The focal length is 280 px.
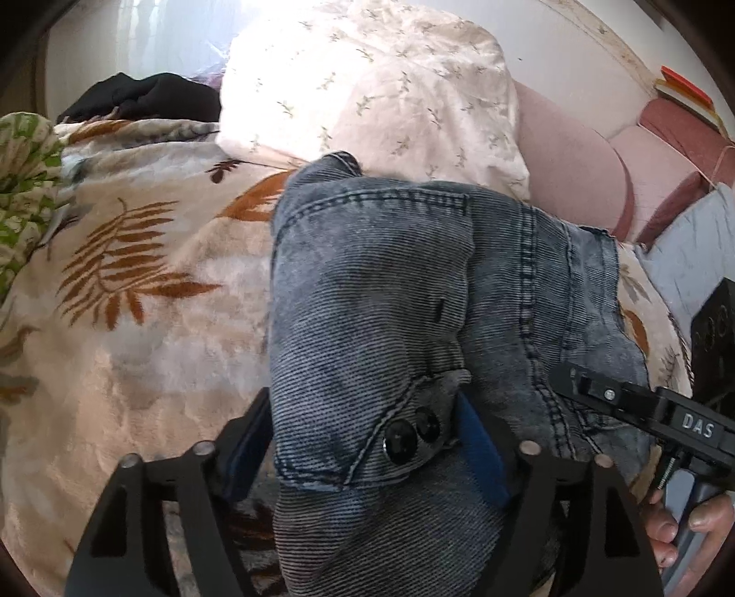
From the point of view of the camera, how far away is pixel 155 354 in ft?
0.384

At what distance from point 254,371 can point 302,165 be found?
22.3cm

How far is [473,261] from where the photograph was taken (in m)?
0.123

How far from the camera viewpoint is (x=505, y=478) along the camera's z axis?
0.201ft

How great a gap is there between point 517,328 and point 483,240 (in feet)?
0.149

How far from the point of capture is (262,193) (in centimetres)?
22.7

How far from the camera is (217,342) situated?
13.3 cm

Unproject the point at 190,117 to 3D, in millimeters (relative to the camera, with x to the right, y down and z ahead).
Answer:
(-233, -269, 258)

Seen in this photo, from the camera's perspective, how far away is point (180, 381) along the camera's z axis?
0.375 feet

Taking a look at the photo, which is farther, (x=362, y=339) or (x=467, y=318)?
(x=467, y=318)

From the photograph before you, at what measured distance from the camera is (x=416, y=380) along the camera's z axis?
0.088 meters

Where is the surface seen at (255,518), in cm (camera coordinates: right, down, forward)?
(-4.4, 8.3, 8.8)

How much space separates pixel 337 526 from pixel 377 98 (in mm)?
312

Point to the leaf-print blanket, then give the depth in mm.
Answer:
[138,322], 124 mm

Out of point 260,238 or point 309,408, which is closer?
point 309,408

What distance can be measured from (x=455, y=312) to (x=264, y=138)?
257 millimetres

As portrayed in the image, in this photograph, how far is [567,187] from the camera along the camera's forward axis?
36.0 cm

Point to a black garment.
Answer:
(143, 97)

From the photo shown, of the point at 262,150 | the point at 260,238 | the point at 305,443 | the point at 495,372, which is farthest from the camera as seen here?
the point at 262,150
